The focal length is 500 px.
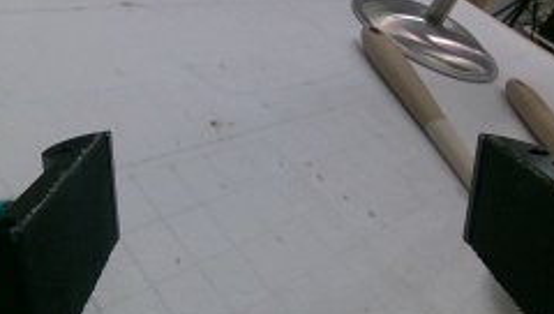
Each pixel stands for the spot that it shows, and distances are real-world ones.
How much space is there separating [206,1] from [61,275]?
0.317 m

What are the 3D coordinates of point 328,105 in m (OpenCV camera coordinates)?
(0.032, -0.032, 0.312)

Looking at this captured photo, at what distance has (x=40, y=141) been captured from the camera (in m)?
0.201

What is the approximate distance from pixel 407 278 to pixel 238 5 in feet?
0.789

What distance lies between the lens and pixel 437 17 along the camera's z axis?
45.8 centimetres

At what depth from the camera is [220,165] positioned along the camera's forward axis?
23.2cm

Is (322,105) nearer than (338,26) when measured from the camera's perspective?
Yes

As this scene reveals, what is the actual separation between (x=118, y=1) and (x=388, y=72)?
0.624ft

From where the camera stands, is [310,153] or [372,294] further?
[310,153]

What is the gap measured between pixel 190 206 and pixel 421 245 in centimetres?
11.2

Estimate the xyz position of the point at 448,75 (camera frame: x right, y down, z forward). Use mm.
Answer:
(140, -67, 417)

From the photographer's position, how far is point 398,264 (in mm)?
228

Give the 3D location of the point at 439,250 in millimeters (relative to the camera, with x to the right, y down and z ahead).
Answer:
(77, 45, 247)

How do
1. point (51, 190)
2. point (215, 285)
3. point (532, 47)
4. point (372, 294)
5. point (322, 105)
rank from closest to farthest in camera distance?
point (51, 190), point (215, 285), point (372, 294), point (322, 105), point (532, 47)

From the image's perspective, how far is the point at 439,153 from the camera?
31.8 cm

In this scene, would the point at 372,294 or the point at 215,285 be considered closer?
the point at 215,285

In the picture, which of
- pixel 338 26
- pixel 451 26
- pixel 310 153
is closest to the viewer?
pixel 310 153

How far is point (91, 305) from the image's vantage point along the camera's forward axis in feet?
0.521

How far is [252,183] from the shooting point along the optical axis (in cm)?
23.1

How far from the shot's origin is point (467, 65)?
1.435 ft

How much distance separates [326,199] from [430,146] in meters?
0.108

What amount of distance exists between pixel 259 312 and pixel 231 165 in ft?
0.250

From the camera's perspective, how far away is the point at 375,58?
0.372 m
